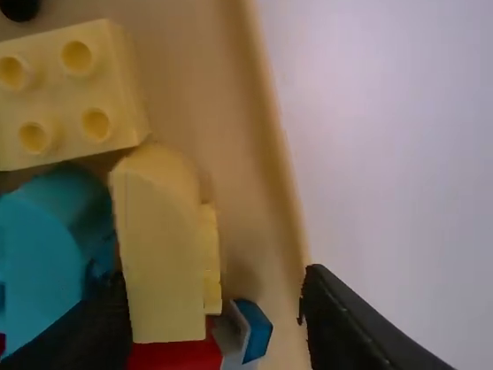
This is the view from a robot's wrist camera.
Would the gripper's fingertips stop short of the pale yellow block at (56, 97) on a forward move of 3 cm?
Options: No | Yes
No
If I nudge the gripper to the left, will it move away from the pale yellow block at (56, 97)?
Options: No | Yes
No
